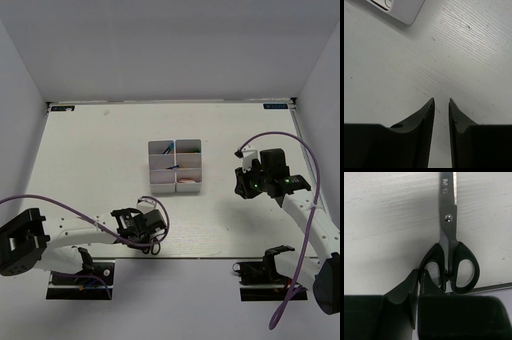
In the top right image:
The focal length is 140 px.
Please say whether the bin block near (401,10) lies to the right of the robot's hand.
No.

